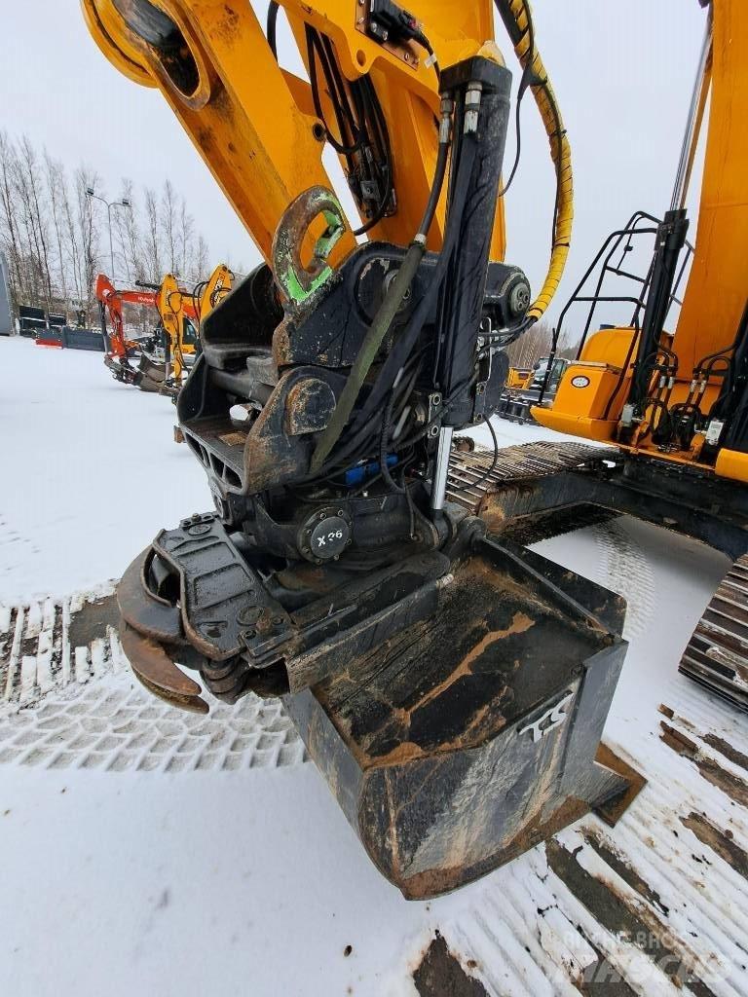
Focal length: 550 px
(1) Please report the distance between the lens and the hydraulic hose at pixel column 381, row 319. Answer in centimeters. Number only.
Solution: 110.6
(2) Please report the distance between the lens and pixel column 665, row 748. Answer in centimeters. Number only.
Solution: 173.7
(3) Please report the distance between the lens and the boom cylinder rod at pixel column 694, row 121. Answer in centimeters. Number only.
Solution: 235.0
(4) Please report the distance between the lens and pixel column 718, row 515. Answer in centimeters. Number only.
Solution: 251.6
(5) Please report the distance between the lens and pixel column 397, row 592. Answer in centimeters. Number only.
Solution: 134.8
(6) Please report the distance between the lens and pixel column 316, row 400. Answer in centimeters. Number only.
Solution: 115.4
